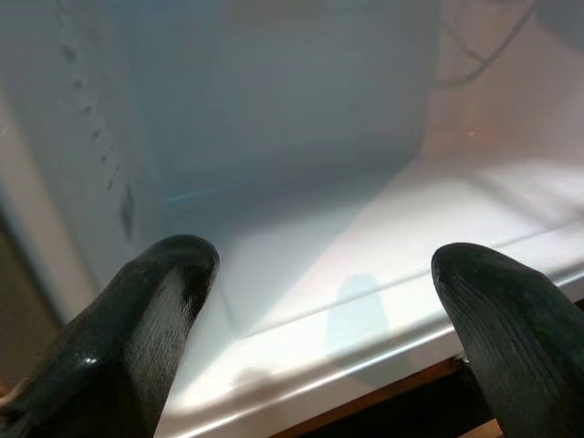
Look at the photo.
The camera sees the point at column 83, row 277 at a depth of 4 in.
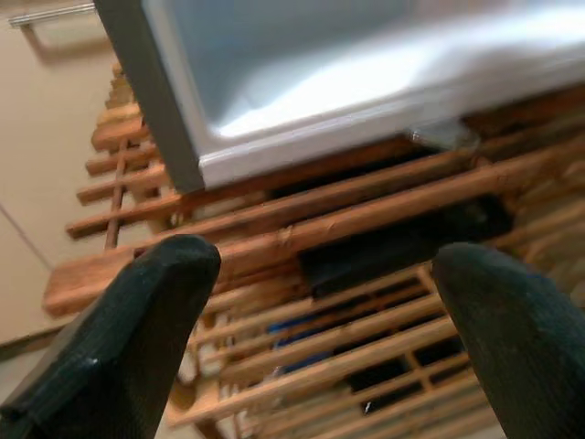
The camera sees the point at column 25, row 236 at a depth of 28 in.
